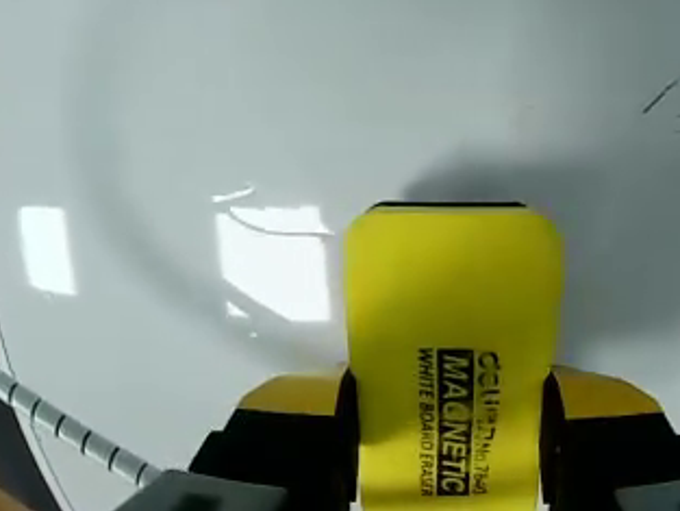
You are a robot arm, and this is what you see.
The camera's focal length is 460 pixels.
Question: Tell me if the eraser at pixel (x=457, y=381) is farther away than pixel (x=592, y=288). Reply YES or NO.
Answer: NO

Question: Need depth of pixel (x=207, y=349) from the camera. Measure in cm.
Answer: approximately 17.2 cm

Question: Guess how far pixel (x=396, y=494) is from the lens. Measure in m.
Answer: approximately 0.104 m

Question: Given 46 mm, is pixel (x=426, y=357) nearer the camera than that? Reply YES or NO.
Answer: NO

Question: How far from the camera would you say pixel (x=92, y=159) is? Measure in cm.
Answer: approximately 17.0 cm

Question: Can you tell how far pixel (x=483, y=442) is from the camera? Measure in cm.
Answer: approximately 9.7 cm

